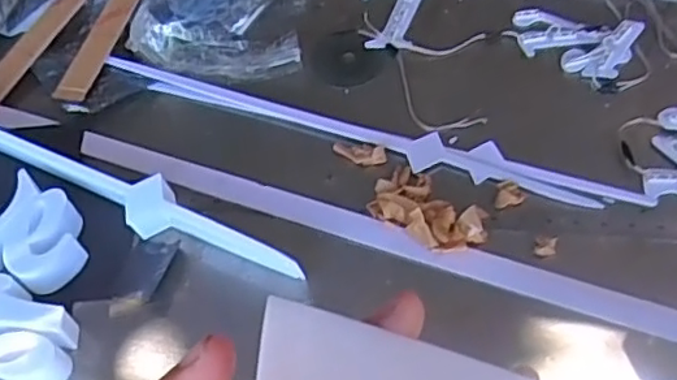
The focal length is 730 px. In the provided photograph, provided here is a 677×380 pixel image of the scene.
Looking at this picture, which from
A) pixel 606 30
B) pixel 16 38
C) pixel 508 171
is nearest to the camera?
pixel 508 171

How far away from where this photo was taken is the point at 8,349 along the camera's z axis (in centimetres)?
64.8

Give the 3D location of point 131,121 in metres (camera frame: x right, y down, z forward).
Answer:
(-0.240, -0.079, 0.858)

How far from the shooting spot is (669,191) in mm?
701

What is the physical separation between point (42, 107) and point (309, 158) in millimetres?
324

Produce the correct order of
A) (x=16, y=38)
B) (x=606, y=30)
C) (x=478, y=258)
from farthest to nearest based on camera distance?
(x=16, y=38) → (x=606, y=30) → (x=478, y=258)

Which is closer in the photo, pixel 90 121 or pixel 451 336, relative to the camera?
pixel 451 336

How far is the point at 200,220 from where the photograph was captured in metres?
0.73

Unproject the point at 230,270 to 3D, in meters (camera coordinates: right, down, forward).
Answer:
(-0.106, 0.079, 0.719)

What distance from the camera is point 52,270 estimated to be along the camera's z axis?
70.6cm

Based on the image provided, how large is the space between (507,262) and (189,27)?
48.6 cm

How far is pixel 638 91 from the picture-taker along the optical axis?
0.80 m

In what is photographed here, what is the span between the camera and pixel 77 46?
0.90m

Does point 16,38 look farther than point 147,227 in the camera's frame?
Yes

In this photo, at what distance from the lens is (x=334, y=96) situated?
2.693 feet

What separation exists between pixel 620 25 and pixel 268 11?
0.41 m

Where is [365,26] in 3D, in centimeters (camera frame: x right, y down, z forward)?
(3.3, -19.4, 87.8)

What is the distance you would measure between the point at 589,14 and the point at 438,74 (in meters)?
0.19

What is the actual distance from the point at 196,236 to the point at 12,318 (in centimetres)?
18.1

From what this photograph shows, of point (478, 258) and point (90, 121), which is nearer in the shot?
point (478, 258)

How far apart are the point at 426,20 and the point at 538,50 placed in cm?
13.9

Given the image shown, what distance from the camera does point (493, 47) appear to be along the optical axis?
2.801 ft

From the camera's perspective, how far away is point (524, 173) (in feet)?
2.46
